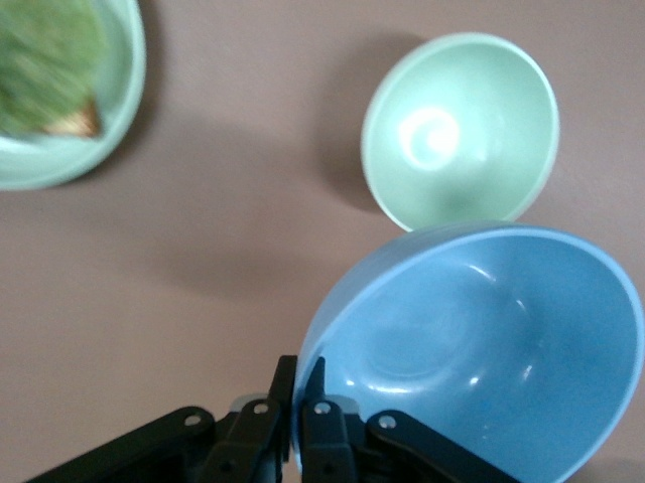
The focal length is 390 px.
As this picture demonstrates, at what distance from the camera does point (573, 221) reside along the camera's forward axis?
0.35m

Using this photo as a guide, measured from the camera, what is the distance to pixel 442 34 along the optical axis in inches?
11.29

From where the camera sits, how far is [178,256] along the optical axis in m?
0.32

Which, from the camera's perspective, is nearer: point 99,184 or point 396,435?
point 396,435

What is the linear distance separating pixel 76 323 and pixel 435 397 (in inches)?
11.83

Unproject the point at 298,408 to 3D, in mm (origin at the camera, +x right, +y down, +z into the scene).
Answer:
(-9, 54, 129)

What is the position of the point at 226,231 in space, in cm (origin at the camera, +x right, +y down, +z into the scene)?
(-8.1, -1.1, 31.8)

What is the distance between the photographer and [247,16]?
0.882 ft

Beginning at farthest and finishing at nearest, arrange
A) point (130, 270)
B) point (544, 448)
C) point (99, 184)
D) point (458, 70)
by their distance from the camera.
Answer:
point (130, 270) > point (99, 184) > point (458, 70) > point (544, 448)

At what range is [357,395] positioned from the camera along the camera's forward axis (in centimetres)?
18.8

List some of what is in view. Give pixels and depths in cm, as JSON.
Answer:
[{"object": "blue bowl", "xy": [484, 342], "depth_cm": 18.7}, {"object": "green plate", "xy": [131, 90], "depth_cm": 25.6}, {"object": "sage-green bowl", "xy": [459, 131], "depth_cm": 30.0}]

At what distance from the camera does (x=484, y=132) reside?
0.30 metres

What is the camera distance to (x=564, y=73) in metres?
0.31

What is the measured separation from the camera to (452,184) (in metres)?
0.31

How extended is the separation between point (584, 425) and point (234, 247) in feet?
0.84

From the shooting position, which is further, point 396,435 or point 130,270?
point 130,270

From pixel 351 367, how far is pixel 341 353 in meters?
0.01

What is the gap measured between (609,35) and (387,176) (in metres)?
0.21
